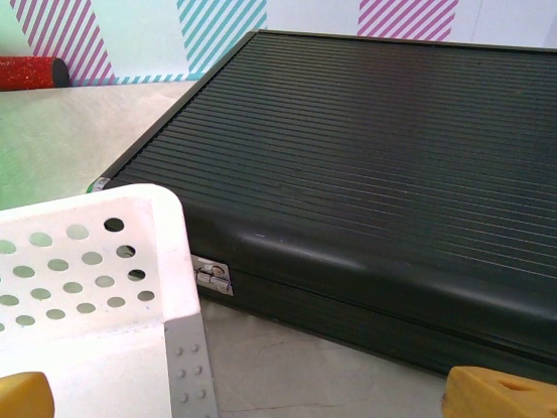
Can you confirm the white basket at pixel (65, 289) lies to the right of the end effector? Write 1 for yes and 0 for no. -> 0
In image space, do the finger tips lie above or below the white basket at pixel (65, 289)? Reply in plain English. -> In the camera image, the finger tips are below the white basket at pixel (65, 289).
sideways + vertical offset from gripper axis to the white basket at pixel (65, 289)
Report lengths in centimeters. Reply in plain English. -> The in-plane displacement from the gripper axis to the white basket at pixel (65, 289) amounts to 8.3 cm left and 2.7 cm down.
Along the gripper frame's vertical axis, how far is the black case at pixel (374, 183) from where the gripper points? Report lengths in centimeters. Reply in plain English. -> The up/down offset of the black case at pixel (374, 183) from the tool axis, in the gripper's frame, is 2.0 cm up.
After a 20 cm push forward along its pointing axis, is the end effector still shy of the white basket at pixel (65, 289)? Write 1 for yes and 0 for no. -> 0
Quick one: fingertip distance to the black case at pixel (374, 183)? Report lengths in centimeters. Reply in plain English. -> The gap between the jaw tips and the black case at pixel (374, 183) is about 11.3 cm.
